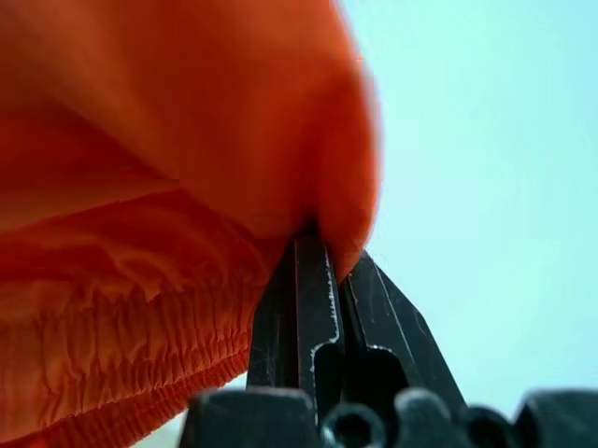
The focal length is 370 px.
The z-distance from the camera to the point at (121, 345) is 4.0 inches.
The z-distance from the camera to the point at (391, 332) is 2.5 inches.
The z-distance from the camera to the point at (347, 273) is 2.9 inches.
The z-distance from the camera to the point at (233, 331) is 4.3 inches.
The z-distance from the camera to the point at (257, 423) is 1.7 inches.
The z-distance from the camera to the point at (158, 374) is 4.2 inches.
